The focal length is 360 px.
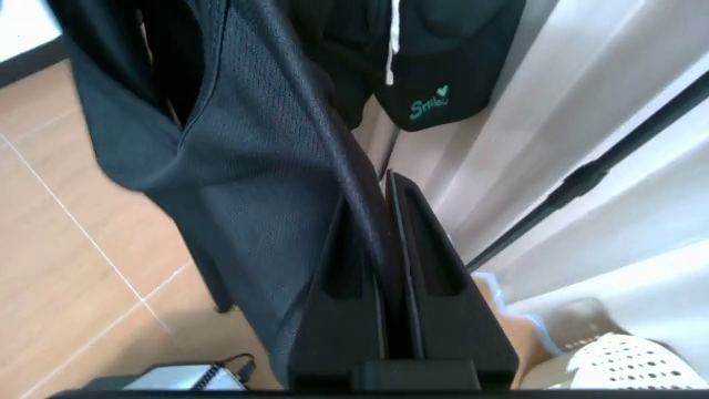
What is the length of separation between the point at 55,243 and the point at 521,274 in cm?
144.7

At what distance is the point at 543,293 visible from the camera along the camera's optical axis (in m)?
1.025

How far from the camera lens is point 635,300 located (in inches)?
33.19

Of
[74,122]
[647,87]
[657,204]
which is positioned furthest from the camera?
[74,122]

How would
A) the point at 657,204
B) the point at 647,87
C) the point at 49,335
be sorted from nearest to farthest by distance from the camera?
the point at 647,87, the point at 657,204, the point at 49,335

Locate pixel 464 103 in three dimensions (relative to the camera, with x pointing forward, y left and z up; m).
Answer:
(0.747, -0.233, 0.202)

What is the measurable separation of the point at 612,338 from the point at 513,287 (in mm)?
308

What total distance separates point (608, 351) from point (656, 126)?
2.662 ft

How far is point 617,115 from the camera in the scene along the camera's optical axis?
0.573 meters

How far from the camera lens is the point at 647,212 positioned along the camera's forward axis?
68.5 cm

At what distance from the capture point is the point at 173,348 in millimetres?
1008

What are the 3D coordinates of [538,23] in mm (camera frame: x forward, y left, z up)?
(584, -306, 292)

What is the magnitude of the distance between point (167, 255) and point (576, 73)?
1164 millimetres

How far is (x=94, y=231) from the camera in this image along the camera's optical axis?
3.663ft

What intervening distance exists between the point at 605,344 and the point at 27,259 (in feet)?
5.368

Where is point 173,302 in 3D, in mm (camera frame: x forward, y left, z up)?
(1064, 539, -304)

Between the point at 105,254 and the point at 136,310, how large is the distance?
209 mm

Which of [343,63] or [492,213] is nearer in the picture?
[343,63]

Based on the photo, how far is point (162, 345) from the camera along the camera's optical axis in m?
1.006

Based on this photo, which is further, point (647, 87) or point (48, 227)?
point (48, 227)

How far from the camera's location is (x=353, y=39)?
47.6cm

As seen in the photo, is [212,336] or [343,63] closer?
[343,63]

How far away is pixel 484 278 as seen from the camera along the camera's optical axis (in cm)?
127.9
